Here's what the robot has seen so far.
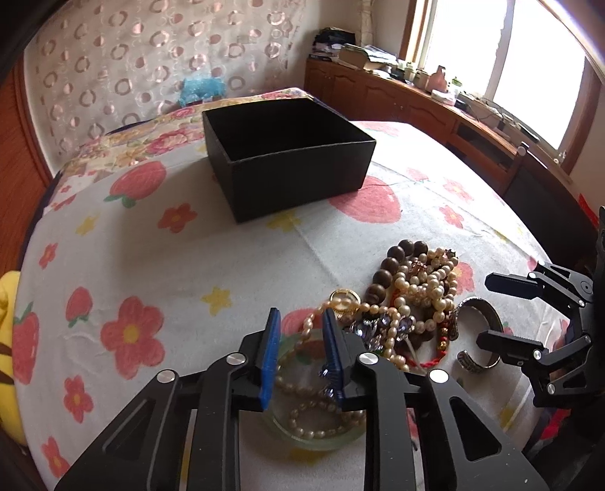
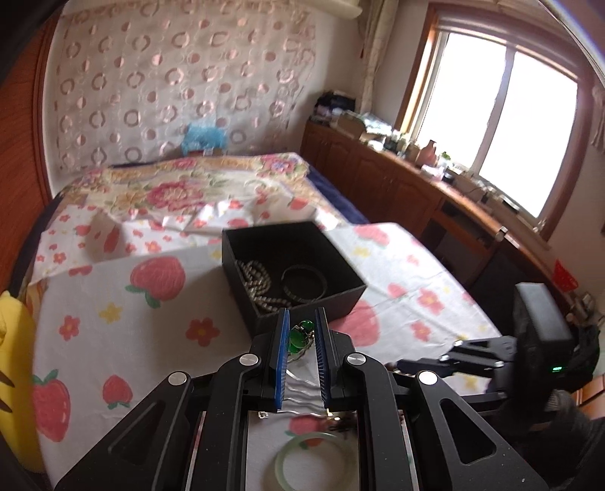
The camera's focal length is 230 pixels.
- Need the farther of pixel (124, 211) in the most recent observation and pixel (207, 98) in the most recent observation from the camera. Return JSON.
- {"estimate": "pixel (207, 98) in the most recent observation"}
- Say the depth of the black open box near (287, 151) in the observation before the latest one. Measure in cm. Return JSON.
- {"estimate_cm": 14.5}
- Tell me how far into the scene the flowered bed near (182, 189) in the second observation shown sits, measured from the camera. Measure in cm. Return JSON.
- {"estimate_cm": 93.9}
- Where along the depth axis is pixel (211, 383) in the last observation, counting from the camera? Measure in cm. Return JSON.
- {"estimate_cm": 6.8}
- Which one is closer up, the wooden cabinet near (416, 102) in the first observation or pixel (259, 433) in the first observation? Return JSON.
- {"estimate": "pixel (259, 433) in the first observation"}
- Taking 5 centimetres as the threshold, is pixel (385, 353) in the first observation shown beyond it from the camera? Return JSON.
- {"estimate": true}
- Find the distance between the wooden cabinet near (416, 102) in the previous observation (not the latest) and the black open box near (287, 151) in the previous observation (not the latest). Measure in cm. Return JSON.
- {"estimate_cm": 141.1}
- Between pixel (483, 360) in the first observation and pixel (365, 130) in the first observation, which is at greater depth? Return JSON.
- {"estimate": "pixel (365, 130) in the first observation"}
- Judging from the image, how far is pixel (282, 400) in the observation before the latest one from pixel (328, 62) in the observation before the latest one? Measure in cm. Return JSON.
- {"estimate_cm": 218.5}
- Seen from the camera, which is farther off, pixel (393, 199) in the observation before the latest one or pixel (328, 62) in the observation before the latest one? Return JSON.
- {"estimate": "pixel (328, 62) in the observation before the latest one"}
